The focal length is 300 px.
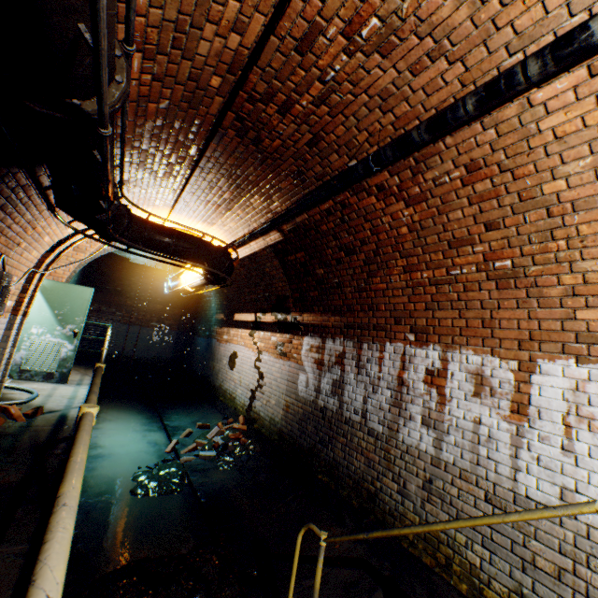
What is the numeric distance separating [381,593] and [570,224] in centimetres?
376

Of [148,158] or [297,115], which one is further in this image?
[148,158]

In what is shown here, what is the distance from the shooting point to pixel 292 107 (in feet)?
8.97

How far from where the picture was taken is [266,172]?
12.7 feet

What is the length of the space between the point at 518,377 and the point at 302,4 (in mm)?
3309

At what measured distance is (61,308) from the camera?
6.44 meters

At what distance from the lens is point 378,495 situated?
3.64 meters

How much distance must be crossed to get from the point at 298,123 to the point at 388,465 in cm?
395

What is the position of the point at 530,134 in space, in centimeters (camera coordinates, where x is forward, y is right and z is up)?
(220, 170, 121)

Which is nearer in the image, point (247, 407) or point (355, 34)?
point (355, 34)

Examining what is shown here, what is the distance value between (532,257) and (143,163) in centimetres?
457

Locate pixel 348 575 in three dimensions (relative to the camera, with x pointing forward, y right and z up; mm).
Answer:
(3209, 526, -2963)

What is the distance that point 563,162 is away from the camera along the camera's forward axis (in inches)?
85.3

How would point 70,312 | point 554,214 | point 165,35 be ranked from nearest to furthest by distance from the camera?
1. point 165,35
2. point 554,214
3. point 70,312

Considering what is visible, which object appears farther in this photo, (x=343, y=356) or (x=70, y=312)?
(x=70, y=312)

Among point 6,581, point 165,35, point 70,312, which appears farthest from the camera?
point 70,312

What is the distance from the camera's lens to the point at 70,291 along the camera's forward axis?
6.52 m

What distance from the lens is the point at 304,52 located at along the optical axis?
221 centimetres

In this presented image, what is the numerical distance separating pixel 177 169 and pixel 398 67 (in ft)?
10.6

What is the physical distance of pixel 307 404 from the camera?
523cm

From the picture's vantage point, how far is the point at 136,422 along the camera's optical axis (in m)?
7.70

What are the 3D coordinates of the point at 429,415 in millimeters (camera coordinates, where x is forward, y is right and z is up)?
(3316, 1446, -1290)

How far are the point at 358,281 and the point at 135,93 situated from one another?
10.8ft
